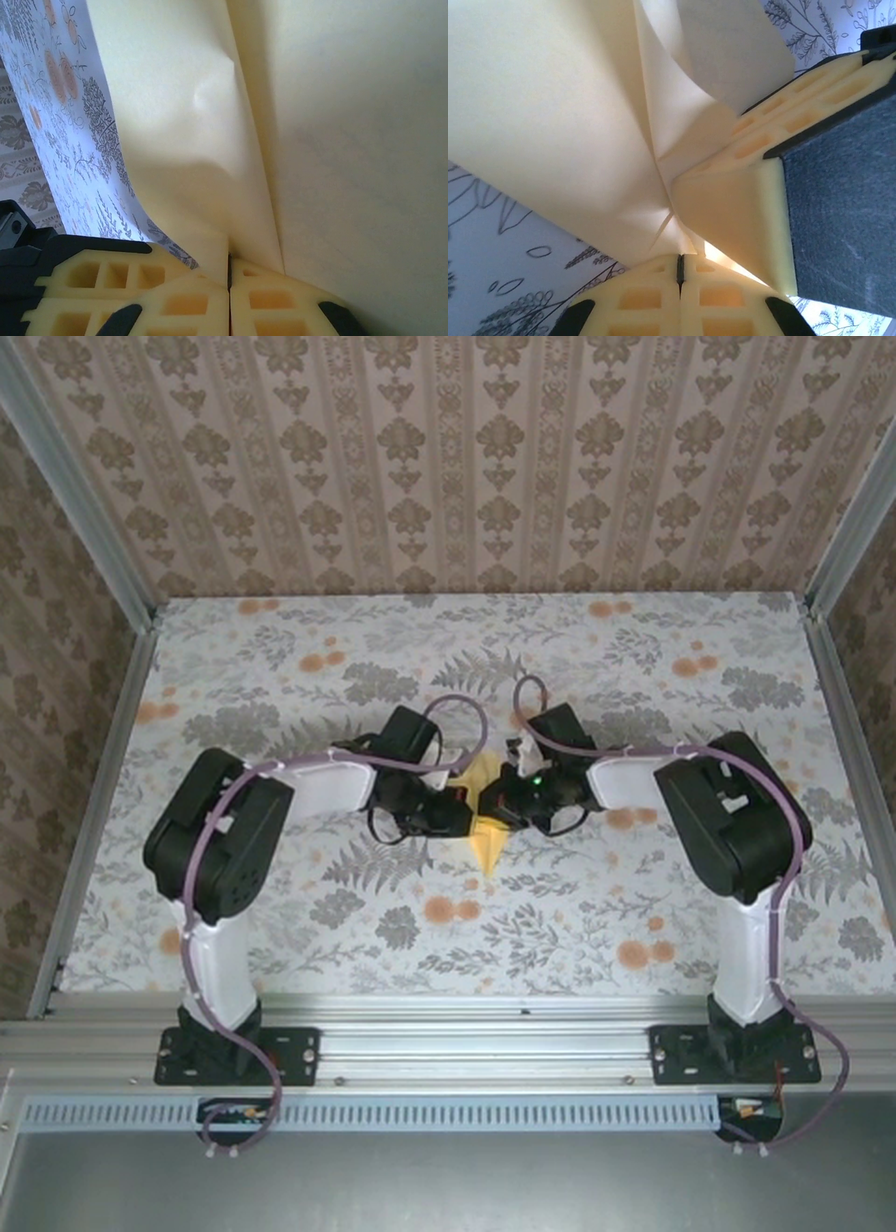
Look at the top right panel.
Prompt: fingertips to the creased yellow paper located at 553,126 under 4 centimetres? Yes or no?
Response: no

